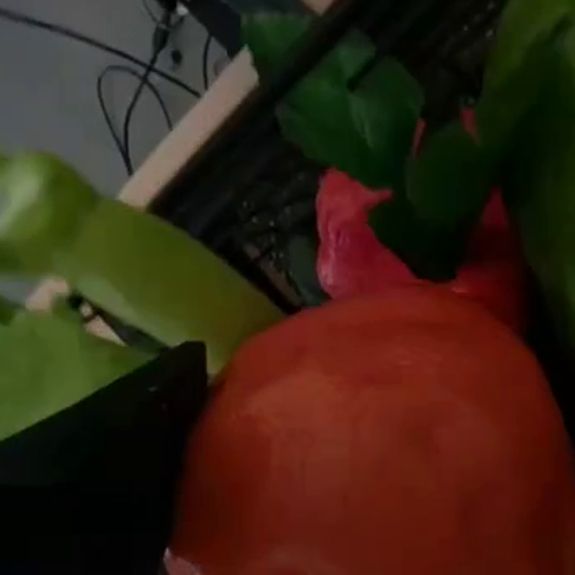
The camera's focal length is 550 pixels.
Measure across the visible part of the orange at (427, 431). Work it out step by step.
Actual size ≈ 5.6 cm
Edges: (195, 431), (564, 431)
Size in the image = 564 − 195 = 369 px
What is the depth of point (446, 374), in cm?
7.7
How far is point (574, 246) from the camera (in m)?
0.093
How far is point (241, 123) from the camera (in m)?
0.206
